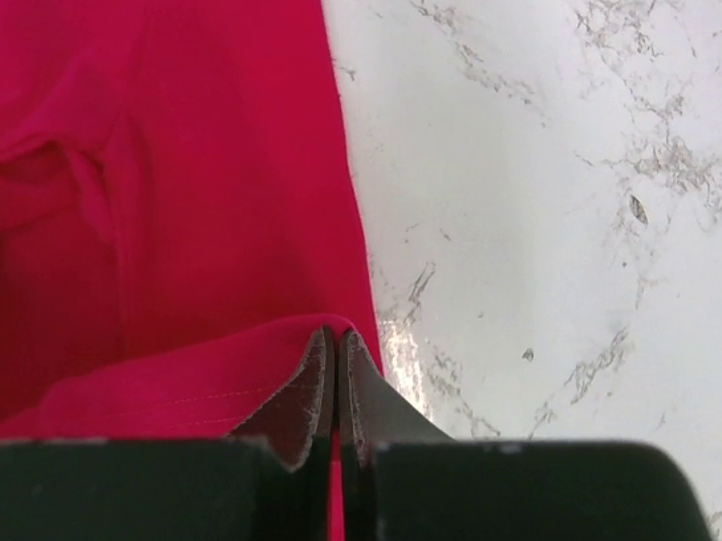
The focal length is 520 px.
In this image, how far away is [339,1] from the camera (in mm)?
214

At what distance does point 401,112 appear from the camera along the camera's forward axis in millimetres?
218

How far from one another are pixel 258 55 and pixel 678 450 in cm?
25.0

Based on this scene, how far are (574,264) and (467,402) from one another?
76mm

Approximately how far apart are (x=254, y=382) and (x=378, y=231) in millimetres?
80

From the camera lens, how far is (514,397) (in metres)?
0.225

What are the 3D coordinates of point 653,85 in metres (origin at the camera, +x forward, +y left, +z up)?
(0.231, -0.129, 0.082)

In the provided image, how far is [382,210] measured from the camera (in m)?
0.217

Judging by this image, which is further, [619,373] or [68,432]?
[619,373]

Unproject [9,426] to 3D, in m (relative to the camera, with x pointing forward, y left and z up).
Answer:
(0.186, 0.130, -0.058)

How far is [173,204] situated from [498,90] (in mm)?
143

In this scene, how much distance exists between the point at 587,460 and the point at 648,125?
240mm

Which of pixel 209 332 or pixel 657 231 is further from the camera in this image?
pixel 657 231

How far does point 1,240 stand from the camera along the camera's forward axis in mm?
189

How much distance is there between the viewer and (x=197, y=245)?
0.647 feet

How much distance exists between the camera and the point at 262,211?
0.201m

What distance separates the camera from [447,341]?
0.221 m

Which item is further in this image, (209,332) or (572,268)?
(572,268)

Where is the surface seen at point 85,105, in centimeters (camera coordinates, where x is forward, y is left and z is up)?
(18.6, 10.1, 6.1)

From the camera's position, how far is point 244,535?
0.034 meters

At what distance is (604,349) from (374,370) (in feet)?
0.520
